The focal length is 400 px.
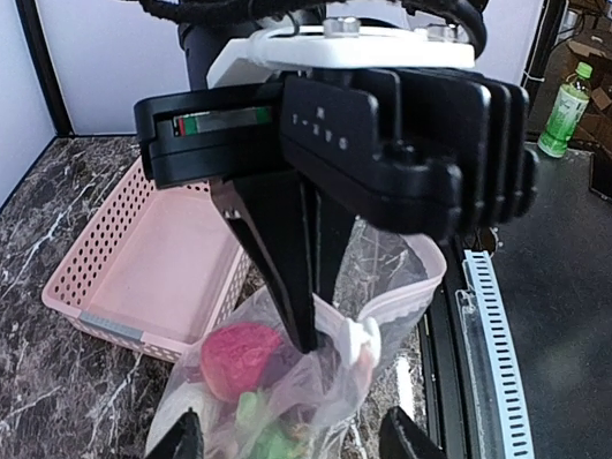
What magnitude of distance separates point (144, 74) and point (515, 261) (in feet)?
2.484

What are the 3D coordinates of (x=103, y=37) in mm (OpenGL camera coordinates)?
(-402, 383, -652)

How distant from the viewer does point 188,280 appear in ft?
1.639

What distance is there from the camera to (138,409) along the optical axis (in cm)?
37.9

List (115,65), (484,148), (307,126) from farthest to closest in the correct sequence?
(115,65), (307,126), (484,148)

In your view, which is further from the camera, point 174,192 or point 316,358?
point 174,192

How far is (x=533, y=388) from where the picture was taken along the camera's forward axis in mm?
402

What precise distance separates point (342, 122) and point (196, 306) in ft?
1.471

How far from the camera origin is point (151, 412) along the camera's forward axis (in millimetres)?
378

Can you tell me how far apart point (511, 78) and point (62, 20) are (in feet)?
3.003

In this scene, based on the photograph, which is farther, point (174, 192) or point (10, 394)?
point (174, 192)

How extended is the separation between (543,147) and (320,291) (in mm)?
795

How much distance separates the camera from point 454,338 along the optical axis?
0.458m

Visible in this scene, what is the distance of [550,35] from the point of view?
0.582 metres

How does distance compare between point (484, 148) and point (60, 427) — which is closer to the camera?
point (484, 148)

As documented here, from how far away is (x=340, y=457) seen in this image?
35.9cm

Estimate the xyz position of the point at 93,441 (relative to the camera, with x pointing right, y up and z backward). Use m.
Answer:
(-0.227, -0.233, -0.346)

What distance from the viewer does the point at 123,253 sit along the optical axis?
1.719ft

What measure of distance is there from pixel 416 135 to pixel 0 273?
652 mm

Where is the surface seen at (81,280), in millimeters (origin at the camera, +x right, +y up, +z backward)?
(-282, -67, -441)

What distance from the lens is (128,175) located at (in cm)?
52.2

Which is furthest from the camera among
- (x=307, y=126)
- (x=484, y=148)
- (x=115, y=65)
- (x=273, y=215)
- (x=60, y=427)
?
(x=115, y=65)

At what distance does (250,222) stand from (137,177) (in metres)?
0.483
